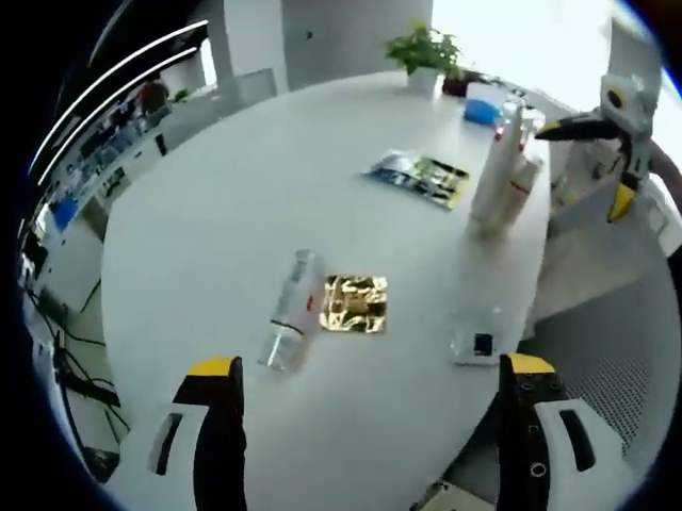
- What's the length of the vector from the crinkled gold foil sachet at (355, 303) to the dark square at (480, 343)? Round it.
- 5 inches
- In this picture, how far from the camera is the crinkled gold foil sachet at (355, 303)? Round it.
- 9 inches
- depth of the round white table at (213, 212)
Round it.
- 12 inches
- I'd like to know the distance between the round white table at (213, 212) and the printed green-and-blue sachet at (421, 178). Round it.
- 14 inches
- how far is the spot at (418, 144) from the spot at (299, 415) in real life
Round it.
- 19 inches
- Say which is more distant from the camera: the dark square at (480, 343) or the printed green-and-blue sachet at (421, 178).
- The printed green-and-blue sachet
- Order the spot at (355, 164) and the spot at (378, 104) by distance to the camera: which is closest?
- The spot at (355, 164)
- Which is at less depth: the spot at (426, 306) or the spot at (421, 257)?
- The spot at (426, 306)
